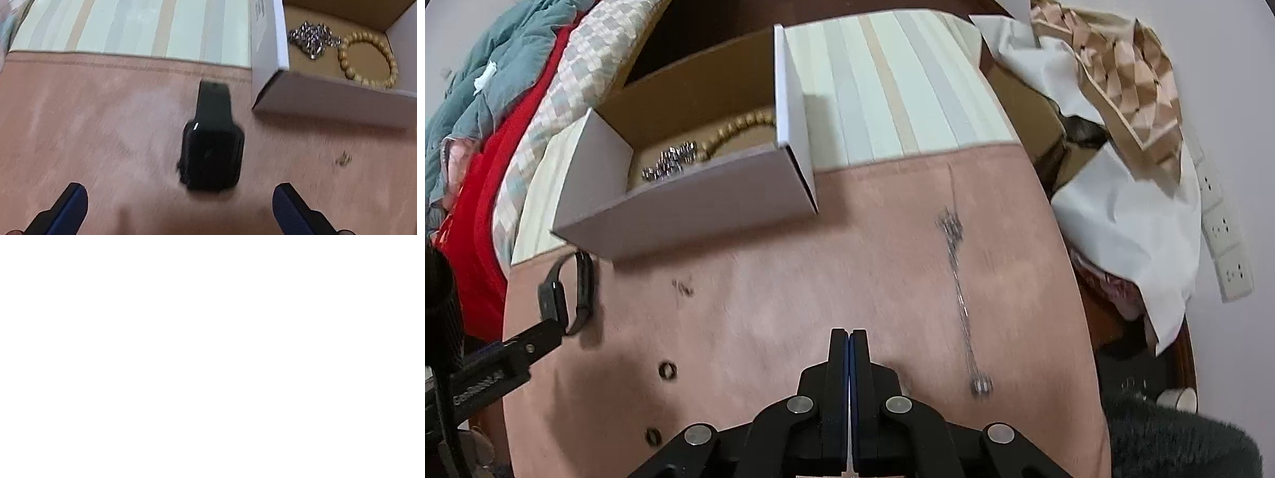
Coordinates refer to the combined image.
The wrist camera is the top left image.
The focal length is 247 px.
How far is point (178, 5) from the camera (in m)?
0.213
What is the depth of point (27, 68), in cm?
20.1
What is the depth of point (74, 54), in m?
0.202
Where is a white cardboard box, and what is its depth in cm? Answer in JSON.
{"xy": [350, 99], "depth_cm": 13.3}
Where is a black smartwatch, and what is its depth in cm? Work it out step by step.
Position in the image: (211, 149)
Endpoints: (183, 133), (244, 142)
Size in pixels = sqrt((244 - 183)**2 + (142 - 133)**2) = 62 px
Physical size ~ 3.3 cm
Distance = focal length * physical size / size in pixels = 247 * 3.3 / 62 = 13.1 cm
